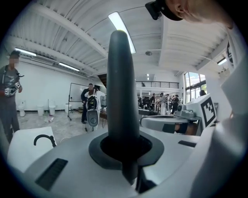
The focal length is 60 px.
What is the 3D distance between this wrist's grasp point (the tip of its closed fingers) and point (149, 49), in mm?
1998

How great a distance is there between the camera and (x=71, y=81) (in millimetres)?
3108

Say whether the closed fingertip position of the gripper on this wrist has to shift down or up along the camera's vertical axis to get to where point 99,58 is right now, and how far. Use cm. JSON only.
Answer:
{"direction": "up", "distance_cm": 180.5}

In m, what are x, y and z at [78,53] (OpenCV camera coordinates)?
(-1.879, -1.825, 1.741)

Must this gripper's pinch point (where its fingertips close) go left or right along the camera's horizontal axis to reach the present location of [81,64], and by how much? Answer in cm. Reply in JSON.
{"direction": "left", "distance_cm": 221.8}

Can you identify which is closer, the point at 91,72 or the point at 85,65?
the point at 85,65

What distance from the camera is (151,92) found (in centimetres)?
684.2

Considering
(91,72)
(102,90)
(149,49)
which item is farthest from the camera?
(102,90)

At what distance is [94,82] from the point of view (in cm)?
501.0

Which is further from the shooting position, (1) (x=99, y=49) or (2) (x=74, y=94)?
(2) (x=74, y=94)

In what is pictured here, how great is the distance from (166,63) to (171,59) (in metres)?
0.287

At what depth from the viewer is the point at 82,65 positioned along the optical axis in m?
2.517

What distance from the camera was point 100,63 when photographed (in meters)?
2.687

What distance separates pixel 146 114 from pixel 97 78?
450.5 cm

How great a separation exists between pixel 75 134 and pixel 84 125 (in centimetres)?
70.5

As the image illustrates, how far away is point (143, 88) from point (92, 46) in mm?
6584

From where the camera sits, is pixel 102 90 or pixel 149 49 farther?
pixel 102 90

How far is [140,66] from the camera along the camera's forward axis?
234.9 centimetres

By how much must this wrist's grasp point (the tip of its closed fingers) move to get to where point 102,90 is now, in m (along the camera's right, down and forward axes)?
(-2.095, -0.742, 5.301)

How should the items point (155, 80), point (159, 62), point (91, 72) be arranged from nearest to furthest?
point (159, 62) → point (91, 72) → point (155, 80)

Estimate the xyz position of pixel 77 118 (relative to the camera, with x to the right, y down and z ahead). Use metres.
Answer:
(-2.281, 1.068, 2.363)

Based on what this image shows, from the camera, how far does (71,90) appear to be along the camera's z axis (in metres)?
2.216

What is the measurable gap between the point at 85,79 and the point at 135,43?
442.0 cm

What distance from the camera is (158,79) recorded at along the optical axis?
20.400 feet

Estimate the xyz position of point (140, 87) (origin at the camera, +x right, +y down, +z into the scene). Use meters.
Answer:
(2.063, -1.181, 7.075)

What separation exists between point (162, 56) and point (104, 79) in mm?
3789

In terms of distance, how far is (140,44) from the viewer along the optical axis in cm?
140.3
